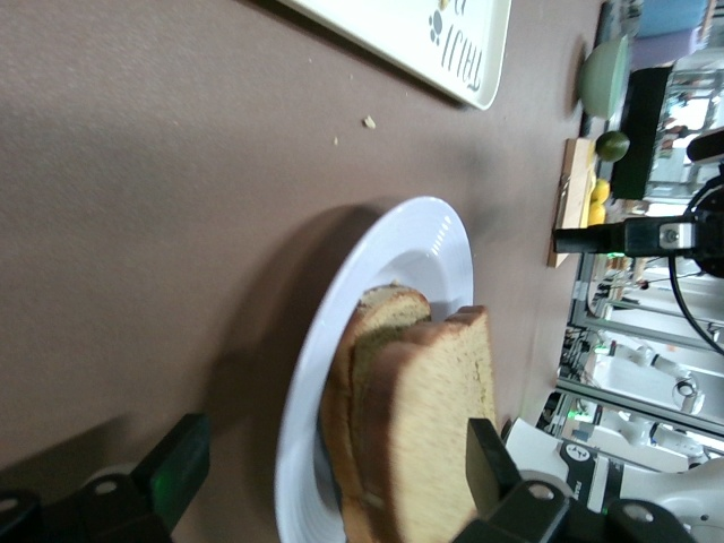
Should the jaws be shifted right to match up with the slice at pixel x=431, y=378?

Yep.

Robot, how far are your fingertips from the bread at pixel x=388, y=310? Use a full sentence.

The distance separating the bread at pixel x=388, y=310 from the fingertips is 0.099 meters.

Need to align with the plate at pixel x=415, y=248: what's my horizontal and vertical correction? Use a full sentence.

In the wrist camera view, aligning the jaws with the plate at pixel x=415, y=248 takes a move of 0.039 meters right and 0.070 meters up.

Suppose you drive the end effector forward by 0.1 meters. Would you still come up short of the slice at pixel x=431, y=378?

Nope.

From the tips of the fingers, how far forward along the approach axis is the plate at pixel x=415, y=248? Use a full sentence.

The forward distance from the fingertips along the tool axis to the plate at pixel x=415, y=248 is 0.093 meters.

